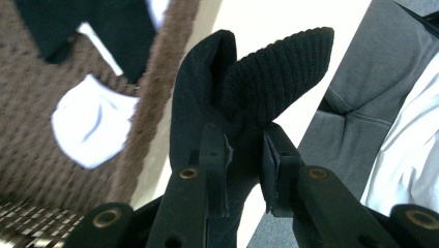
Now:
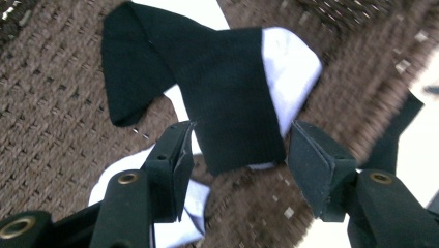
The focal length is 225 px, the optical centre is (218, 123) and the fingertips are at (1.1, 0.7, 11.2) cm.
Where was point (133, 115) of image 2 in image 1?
[60, 49]
